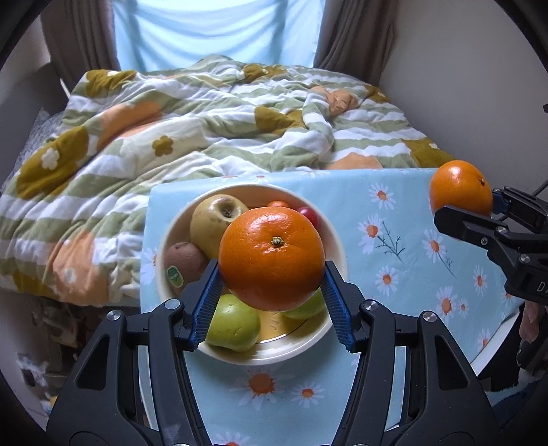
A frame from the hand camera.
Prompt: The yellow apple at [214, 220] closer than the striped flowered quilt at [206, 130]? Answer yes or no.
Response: yes

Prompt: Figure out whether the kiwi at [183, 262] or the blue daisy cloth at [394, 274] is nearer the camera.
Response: the kiwi

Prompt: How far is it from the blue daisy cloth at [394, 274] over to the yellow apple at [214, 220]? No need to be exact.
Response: around 24 centimetres

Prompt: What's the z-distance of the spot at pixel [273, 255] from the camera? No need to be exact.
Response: around 9 centimetres

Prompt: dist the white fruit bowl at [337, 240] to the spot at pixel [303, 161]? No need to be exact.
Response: around 33 centimetres

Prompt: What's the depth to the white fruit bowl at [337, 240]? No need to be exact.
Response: around 22 centimetres

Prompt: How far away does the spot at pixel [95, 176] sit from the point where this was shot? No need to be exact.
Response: around 45 centimetres

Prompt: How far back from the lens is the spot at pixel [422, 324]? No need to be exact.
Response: around 6 centimetres

